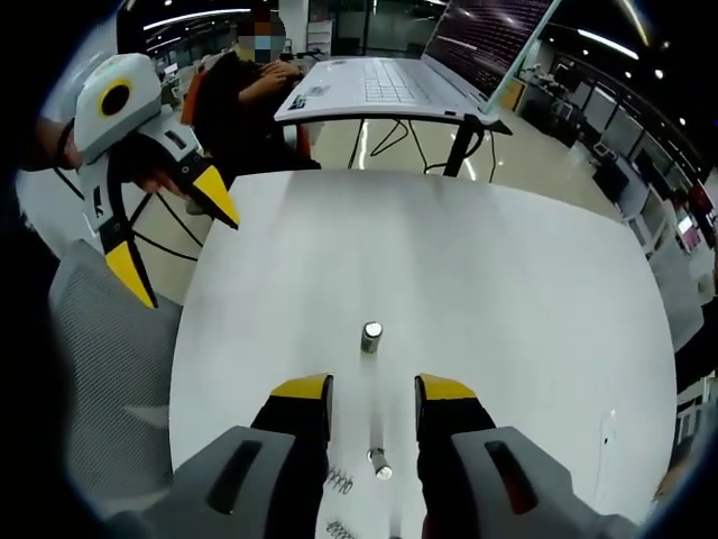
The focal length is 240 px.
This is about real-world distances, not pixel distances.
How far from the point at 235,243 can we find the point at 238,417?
0.213 metres

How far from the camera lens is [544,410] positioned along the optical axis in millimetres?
188

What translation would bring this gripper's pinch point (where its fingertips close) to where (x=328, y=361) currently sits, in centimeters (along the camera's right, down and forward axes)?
(-4.2, 2.1, 8.9)

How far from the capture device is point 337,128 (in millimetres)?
1985

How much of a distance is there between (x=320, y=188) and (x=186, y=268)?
1.361 meters

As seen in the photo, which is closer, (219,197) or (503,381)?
(219,197)

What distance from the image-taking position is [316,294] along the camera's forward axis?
0.817 feet

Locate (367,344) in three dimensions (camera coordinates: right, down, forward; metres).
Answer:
(-0.001, 0.059, 0.197)

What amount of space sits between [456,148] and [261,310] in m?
0.494

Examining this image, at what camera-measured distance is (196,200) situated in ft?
0.446

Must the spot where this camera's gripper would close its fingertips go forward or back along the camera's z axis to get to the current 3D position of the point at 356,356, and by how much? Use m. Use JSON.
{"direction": "forward", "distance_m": 0.094}

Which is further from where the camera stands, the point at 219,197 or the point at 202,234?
the point at 202,234

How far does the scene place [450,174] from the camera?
504 mm

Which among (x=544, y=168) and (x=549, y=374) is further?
(x=544, y=168)

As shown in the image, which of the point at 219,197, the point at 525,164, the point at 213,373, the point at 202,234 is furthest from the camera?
the point at 525,164

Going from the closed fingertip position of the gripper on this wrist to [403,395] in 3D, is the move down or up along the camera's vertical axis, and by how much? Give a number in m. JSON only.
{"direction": "down", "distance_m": 0.052}

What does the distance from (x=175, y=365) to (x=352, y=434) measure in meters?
0.210

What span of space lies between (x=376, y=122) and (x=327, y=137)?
62.0 cm

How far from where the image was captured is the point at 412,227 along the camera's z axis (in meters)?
0.306

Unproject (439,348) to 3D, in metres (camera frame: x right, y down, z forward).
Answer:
(0.073, 0.076, 0.227)

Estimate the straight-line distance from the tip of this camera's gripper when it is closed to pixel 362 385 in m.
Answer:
0.091

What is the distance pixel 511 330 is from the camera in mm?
240

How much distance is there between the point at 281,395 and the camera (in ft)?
0.272

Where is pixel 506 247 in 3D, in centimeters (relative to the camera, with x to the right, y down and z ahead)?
(20.2, -4.0, 30.4)

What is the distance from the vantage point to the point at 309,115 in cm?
21.1

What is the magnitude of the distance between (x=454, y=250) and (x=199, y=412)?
1.178 ft

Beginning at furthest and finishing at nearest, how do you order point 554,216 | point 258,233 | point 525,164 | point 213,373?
point 525,164, point 554,216, point 258,233, point 213,373
